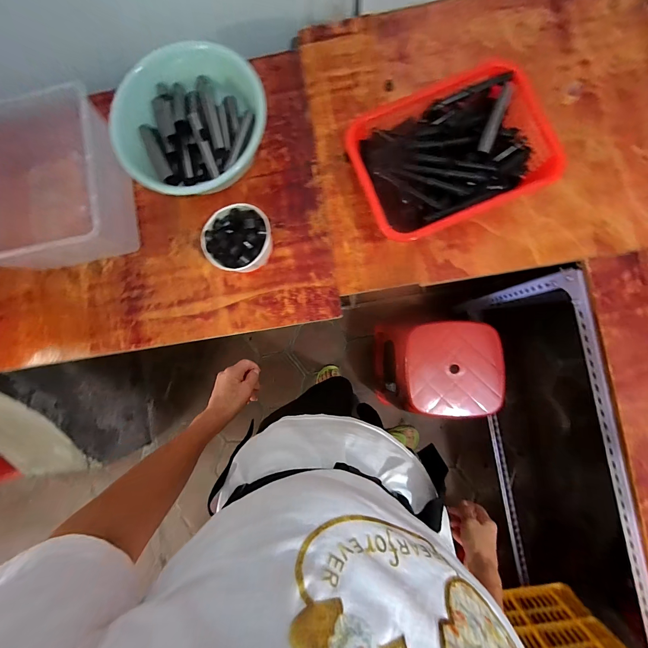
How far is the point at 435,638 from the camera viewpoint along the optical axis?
0.561ft

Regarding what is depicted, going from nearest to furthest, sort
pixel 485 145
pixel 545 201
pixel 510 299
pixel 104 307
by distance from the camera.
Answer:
pixel 485 145 → pixel 545 201 → pixel 104 307 → pixel 510 299

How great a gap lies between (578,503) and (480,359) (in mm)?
829

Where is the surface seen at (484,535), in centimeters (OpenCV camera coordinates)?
(27.3, 35.9, 51.6)

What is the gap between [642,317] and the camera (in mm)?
572

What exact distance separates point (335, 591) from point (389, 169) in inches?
23.28

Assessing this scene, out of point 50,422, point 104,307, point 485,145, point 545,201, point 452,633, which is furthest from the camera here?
point 50,422

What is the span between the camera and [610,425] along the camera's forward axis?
58.5cm

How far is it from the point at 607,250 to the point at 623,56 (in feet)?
1.32

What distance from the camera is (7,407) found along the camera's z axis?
90.7 centimetres

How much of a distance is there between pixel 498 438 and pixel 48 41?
5.733 ft

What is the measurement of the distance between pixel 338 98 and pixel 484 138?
0.32 meters

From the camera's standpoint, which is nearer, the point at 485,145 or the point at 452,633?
the point at 452,633

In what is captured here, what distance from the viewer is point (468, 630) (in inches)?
7.33

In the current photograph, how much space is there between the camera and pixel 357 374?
1.28 meters

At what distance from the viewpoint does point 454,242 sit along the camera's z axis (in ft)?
2.00

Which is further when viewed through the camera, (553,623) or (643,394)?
(553,623)

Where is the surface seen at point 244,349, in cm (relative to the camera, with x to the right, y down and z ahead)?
(-35.8, 11.5, 136.3)

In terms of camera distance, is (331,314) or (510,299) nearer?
(331,314)

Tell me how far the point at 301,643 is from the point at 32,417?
119.8 centimetres

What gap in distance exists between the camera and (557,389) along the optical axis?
1.15m

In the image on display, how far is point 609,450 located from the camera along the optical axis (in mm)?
592

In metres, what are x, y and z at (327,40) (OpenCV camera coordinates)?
(0.008, -0.607, 0.650)
